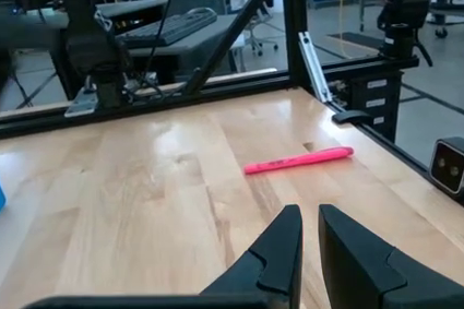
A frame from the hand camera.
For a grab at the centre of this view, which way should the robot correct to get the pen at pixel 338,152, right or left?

right

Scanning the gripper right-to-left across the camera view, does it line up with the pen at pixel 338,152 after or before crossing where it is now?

before

